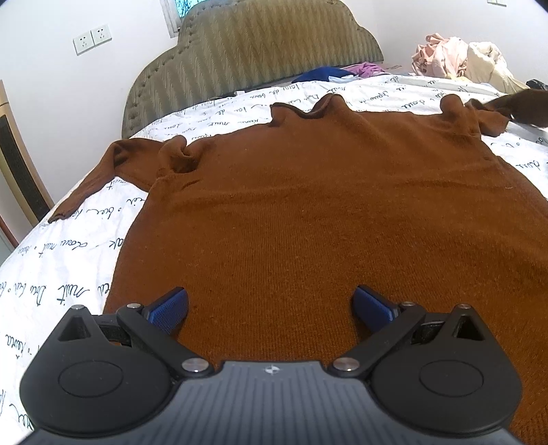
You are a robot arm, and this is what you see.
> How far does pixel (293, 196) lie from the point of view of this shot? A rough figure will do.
23 centimeters
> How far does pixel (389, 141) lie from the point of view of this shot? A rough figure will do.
29 centimeters
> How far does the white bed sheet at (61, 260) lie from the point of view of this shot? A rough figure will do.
22 centimeters
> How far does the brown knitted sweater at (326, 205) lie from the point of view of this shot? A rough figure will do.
21 centimeters
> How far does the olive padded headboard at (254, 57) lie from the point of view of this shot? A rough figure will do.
118 centimeters
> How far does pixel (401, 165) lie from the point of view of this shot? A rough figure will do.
24 centimeters
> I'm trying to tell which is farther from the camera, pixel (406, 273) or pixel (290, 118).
pixel (290, 118)
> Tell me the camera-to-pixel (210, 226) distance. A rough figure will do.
21 centimeters
